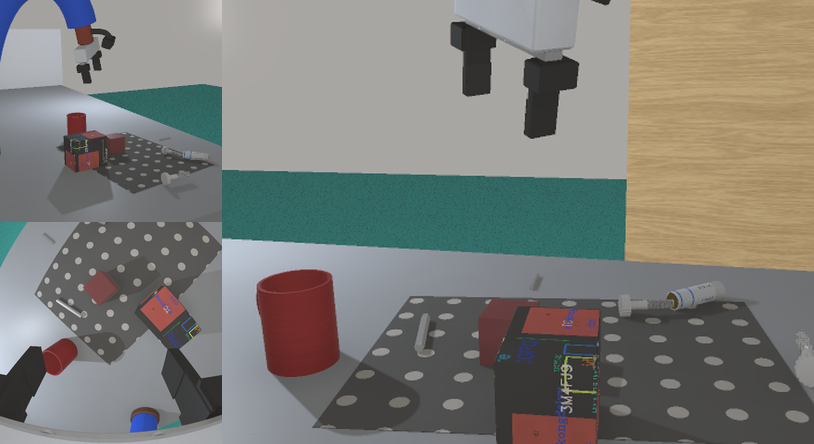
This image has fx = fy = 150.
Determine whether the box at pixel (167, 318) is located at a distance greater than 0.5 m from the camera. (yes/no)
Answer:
no
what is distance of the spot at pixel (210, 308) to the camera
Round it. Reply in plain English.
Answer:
The camera is 0.27 m from the spot at pixel (210, 308).
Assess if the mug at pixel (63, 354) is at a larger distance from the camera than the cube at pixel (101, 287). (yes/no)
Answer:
yes
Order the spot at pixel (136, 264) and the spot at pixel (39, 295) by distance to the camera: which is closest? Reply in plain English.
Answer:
The spot at pixel (136, 264), it seems.
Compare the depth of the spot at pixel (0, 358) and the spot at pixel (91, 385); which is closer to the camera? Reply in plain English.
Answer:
I'd say the spot at pixel (91, 385).
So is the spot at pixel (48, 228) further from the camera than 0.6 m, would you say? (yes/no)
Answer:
no
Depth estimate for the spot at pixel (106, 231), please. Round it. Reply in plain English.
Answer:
0.27 m, roughly.
